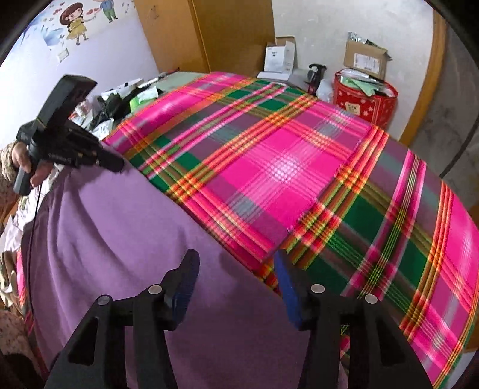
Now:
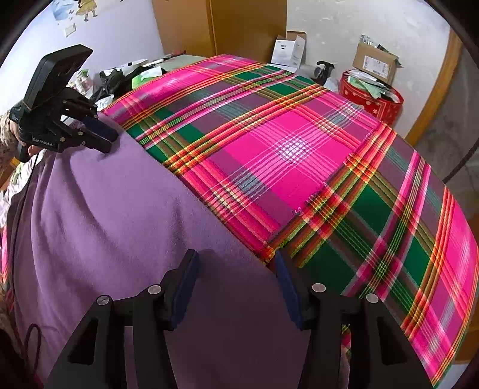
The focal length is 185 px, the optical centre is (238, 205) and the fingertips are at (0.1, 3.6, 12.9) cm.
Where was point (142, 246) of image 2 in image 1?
[154, 270]
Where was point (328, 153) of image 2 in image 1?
[319, 168]
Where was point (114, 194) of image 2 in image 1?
[124, 223]
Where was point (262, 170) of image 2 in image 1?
[256, 193]
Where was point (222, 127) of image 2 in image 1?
[217, 152]
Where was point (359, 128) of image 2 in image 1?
[350, 137]
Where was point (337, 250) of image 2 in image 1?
[330, 263]
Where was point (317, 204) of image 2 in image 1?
[309, 221]
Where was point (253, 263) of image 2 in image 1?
[251, 279]
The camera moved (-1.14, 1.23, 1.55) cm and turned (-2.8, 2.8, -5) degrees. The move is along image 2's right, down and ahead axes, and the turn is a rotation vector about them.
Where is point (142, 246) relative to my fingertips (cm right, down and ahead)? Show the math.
In image 1: (154, 270)
Lens distortion: too large to triangulate
Estimated depth ≈ 13.3 cm
Right of the camera ≈ -7.8 cm
Down from the camera ≈ 3.3 cm
Offset = (right, down, depth) − fingertips = (-7.8, 3.3, 13.3) − (0.1, 3.6, 12.9) = (-7.9, -0.3, 0.4) cm
Between the fingers? no
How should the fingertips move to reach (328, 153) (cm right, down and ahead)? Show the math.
In image 1: (319, 168)
Lens distortion: too large to triangulate
Estimated depth ≈ 17.0 cm
Right of the camera ≈ 9.3 cm
Down from the camera ≈ -5.4 cm
Offset = (right, down, depth) − fingertips = (9.3, -5.4, 17.0) − (0.1, 3.6, 12.9) = (9.2, -9.0, 4.1) cm
Between the fingers? no
